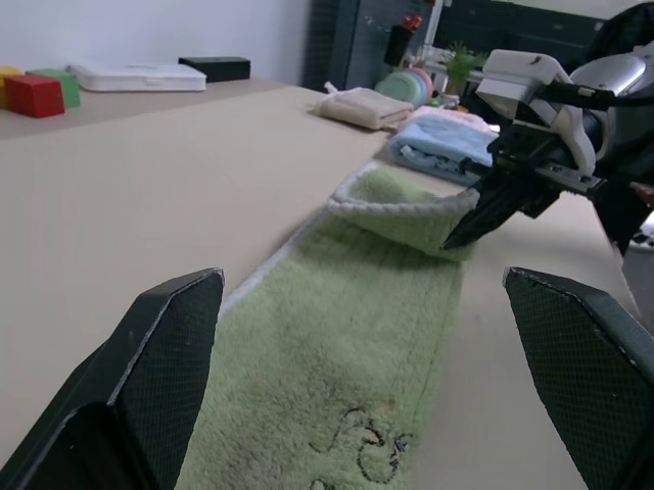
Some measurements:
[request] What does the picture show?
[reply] A robot arm holds the folded end of a green cloth on a pale table, with colored blocks, other folded cloths and various items in the background.
[request] Estimate how far from the lens the towel located at x=358, y=336 is.
[reply] Approximately 218 millimetres
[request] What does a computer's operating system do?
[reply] It manages the computer's hardware and lets other programs run on it.
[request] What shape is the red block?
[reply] Like a cube
